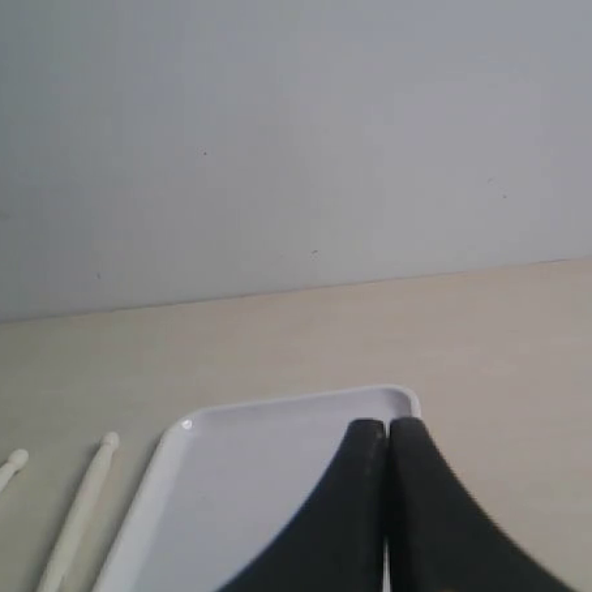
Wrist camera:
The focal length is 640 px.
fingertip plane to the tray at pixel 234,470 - 27.5 cm
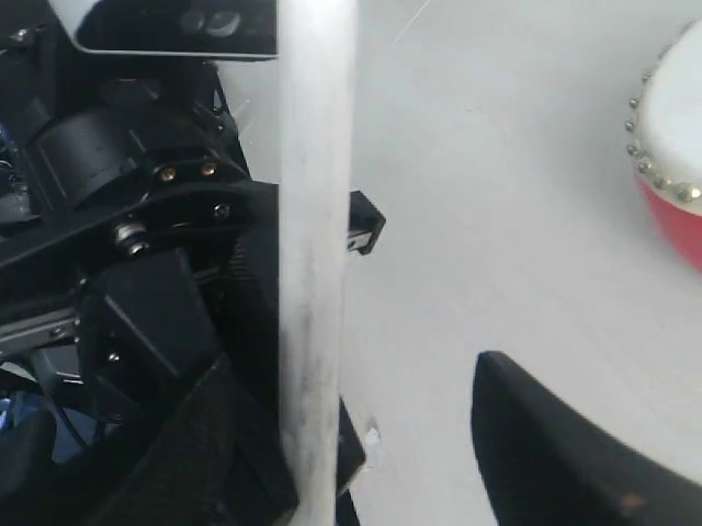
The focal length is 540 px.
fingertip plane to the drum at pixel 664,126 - 11.9 cm
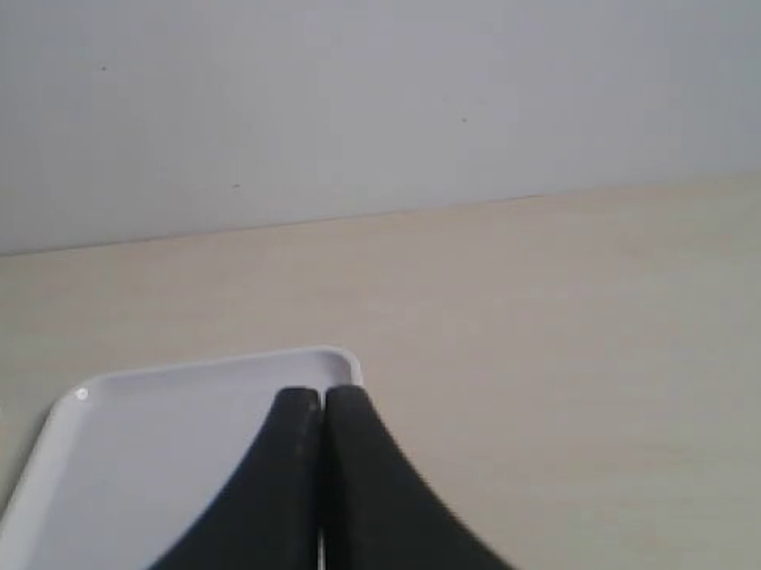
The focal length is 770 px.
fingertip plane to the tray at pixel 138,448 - 27.4 cm
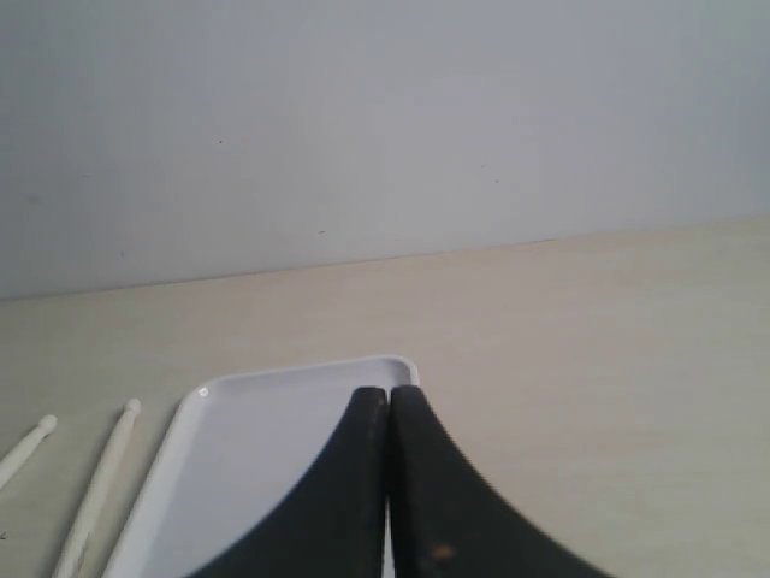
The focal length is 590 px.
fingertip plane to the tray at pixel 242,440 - 26.8 cm
